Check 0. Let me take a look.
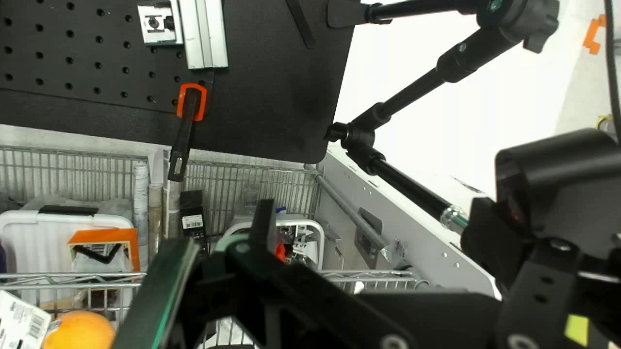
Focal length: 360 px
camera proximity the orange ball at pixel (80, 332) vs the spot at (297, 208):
orange ball at pixel (80, 332)
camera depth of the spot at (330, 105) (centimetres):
44.1
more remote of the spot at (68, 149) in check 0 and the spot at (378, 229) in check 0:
spot at (68, 149) in check 0
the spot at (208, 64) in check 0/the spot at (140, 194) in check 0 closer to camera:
spot at (208, 64) in check 0
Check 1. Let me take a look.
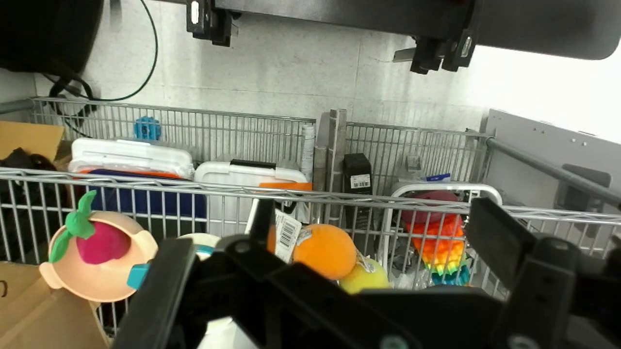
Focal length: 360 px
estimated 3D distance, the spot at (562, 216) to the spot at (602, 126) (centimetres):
43.5
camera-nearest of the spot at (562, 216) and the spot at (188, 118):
spot at (562, 216)
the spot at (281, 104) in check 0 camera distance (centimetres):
42.3
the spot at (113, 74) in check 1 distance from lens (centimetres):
112.4
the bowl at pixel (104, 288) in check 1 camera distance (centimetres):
46.9
